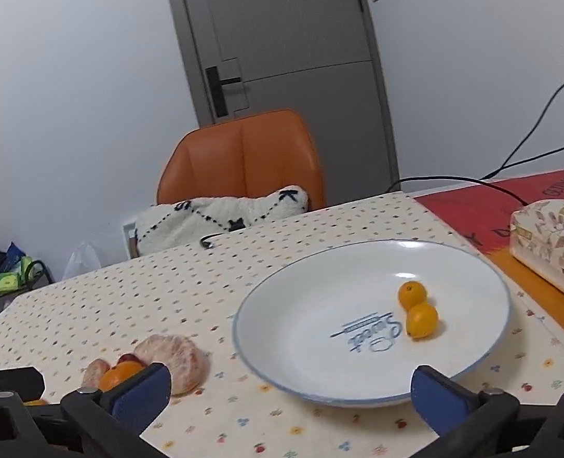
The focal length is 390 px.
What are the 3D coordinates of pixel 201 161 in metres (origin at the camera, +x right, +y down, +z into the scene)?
(-0.221, -0.189, 1.049)

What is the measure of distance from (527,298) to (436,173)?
1.28 m

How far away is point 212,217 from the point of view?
0.94 meters

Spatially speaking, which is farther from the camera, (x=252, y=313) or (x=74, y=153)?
(x=74, y=153)

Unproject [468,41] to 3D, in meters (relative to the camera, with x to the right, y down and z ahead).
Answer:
(0.550, -0.584, 0.976)

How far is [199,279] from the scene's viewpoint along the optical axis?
1.544ft

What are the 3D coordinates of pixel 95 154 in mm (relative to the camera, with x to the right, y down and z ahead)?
(-880, -372, 1669)

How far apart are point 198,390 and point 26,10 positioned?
2044 millimetres

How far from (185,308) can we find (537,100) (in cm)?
92.0

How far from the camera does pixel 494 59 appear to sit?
889 mm

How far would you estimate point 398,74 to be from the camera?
1.54 meters

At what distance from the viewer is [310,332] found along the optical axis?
1.005 feet

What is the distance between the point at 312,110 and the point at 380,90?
34.3 centimetres

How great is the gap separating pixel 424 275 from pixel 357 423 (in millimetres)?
155

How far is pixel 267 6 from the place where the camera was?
61.30 inches

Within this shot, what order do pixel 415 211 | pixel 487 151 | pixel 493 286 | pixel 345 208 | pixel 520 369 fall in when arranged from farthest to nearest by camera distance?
pixel 487 151 > pixel 345 208 > pixel 415 211 > pixel 493 286 > pixel 520 369

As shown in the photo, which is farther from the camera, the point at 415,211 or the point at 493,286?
the point at 415,211

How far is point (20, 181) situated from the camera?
5.370ft

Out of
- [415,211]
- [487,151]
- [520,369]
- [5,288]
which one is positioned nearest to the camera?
[520,369]

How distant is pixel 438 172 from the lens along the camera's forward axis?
4.724 ft

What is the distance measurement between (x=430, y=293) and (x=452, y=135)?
3.722 ft

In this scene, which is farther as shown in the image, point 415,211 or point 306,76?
point 306,76

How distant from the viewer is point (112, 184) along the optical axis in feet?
5.64
